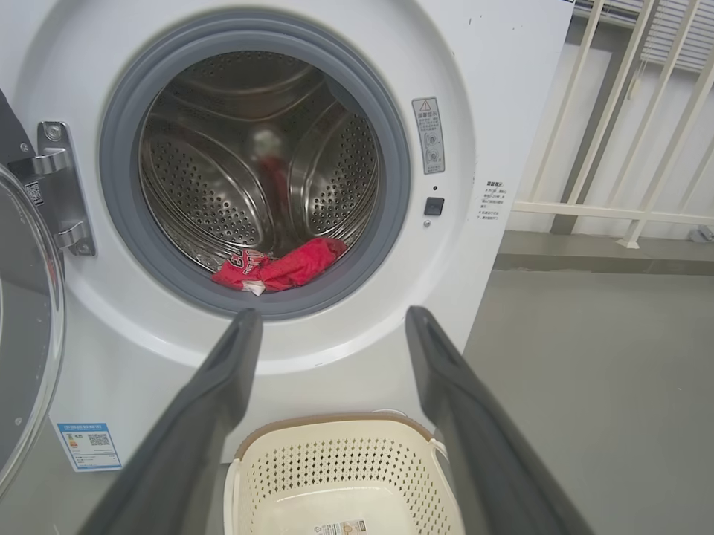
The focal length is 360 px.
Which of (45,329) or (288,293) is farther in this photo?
(288,293)

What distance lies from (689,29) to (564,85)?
0.451 meters

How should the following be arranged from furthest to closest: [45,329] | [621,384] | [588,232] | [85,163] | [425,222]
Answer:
1. [588,232]
2. [621,384]
3. [425,222]
4. [85,163]
5. [45,329]

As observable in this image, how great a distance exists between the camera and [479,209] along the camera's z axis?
45.1 cm

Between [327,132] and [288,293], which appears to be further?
[327,132]

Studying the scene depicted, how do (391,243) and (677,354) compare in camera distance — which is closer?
(391,243)

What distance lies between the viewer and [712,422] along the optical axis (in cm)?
84.5

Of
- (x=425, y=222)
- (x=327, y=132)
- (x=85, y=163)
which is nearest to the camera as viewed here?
(x=85, y=163)

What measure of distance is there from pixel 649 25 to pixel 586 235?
2.863ft

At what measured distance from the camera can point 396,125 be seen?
1.321ft

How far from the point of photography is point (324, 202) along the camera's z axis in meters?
0.782

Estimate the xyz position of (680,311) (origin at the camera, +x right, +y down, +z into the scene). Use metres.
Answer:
(1.196, 0.163, 1.352)

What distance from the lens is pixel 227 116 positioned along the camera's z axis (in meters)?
0.686

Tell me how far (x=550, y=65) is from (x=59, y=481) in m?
0.895

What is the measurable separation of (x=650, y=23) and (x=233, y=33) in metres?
1.654

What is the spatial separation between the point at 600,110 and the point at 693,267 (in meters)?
0.830

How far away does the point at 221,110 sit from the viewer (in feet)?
2.232

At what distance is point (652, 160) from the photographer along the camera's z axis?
1.590m

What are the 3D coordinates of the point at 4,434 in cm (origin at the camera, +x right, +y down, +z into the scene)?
(-26.9, 12.7, 24.0)

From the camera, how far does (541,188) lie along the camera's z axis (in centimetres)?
156.5

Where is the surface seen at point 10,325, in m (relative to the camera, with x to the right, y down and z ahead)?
(-0.268, 0.044, 0.251)

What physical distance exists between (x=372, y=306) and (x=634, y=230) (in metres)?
1.716

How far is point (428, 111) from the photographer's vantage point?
0.405m
